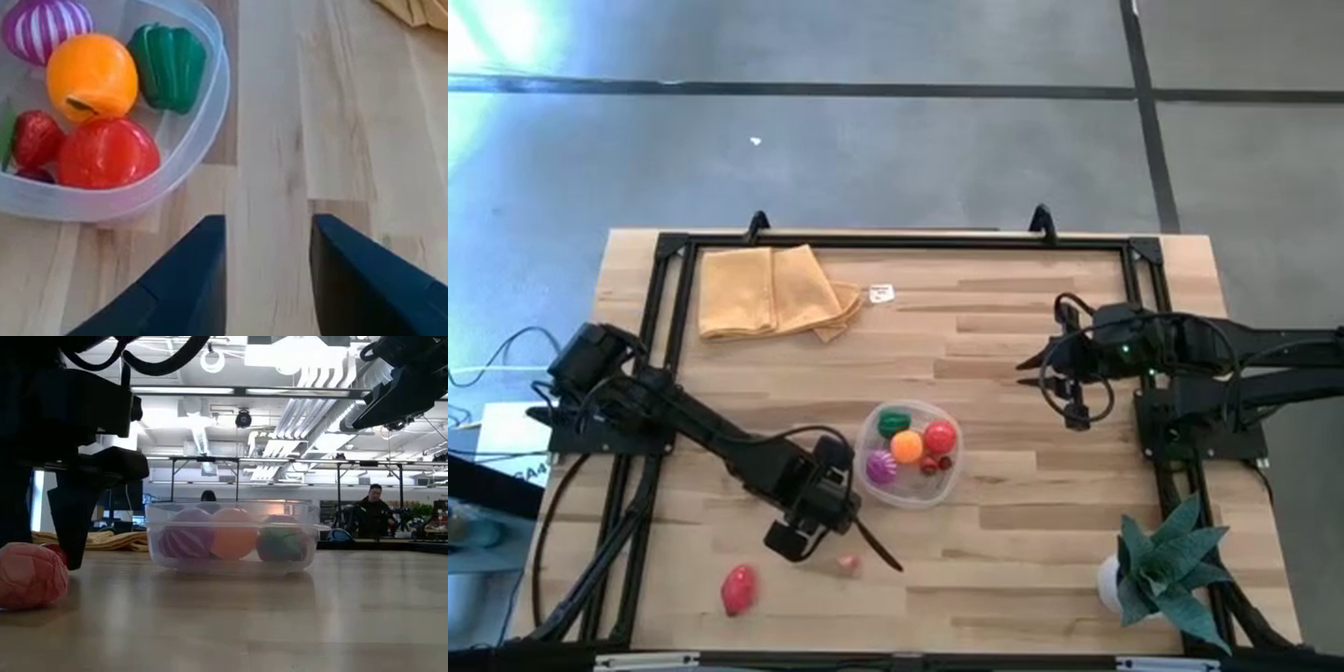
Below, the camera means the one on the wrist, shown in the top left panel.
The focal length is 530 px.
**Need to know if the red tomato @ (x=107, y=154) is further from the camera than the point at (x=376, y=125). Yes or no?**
no

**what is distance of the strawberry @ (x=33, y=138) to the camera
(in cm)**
29.1 cm

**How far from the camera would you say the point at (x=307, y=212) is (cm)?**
32.1 cm

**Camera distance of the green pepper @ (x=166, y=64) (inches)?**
12.6 in

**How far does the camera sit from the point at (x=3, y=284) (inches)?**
10.8 in

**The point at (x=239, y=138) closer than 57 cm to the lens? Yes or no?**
yes

